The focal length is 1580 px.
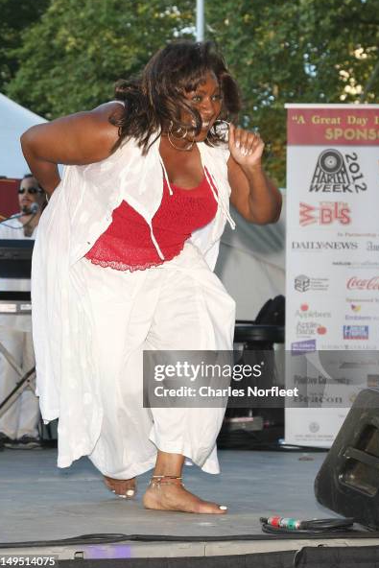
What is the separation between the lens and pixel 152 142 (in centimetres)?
573

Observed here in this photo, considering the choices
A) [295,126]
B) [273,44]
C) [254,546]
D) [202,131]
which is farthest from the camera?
[273,44]

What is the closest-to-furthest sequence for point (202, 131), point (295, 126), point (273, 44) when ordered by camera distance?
point (202, 131) → point (295, 126) → point (273, 44)

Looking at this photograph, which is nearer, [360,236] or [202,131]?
[202,131]

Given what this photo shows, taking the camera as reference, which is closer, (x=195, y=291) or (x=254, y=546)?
(x=254, y=546)

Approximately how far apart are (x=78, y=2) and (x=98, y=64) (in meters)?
1.40

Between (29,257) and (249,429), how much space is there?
2.85 m

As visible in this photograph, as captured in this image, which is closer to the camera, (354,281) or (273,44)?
(354,281)

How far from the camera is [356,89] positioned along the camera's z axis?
102 feet

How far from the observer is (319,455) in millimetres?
10059

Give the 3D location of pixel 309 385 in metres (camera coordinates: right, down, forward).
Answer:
(0.78, 0.66, 10.32)

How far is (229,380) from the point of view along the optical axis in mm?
5906

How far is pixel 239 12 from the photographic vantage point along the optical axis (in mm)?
28689

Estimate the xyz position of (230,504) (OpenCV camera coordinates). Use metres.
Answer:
(0.16, 0.86, 6.14)

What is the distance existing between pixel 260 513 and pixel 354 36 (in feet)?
78.8

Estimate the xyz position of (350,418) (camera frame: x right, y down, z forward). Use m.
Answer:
(0.56, 0.47, 5.53)

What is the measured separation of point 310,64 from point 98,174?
2387 centimetres

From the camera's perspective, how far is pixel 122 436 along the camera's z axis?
6.14m

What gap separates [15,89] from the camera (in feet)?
116

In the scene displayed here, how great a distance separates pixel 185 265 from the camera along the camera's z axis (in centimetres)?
599

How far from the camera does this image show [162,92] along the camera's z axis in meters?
5.60

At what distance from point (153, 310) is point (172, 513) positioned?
0.79 m

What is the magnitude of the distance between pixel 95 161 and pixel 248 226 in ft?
29.0
